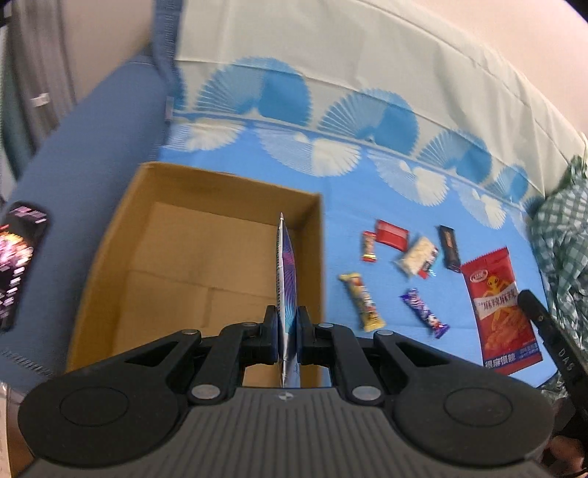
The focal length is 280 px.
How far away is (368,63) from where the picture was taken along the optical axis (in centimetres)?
50.8

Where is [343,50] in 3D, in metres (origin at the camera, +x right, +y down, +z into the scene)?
(0.124, -0.437, 0.489)

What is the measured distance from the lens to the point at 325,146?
660 millimetres

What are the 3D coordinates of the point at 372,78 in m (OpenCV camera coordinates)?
(0.198, -0.396, 0.538)

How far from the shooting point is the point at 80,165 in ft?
1.018

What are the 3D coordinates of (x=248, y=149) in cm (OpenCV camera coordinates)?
(-9.5, -22.9, 61.7)

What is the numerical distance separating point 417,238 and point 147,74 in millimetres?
730

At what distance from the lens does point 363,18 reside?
0.426m

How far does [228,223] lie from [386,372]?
0.423 meters

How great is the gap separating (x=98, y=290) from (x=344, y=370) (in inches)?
13.15

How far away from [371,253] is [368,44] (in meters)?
0.474

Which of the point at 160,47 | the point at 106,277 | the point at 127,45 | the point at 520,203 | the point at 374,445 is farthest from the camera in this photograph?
the point at 520,203

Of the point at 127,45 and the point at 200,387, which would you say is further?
the point at 127,45

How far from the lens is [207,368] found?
0.069 metres

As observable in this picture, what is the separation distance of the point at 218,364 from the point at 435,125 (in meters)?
0.778

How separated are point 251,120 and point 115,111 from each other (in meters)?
0.332

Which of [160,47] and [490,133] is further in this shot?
[490,133]

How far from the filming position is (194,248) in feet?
1.422

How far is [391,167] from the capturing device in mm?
687

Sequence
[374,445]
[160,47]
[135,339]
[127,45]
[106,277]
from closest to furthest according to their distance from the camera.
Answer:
[374,445] → [106,277] → [135,339] → [160,47] → [127,45]

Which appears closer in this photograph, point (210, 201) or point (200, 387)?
point (200, 387)

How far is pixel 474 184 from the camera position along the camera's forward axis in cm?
74.4

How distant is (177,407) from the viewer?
0.166ft
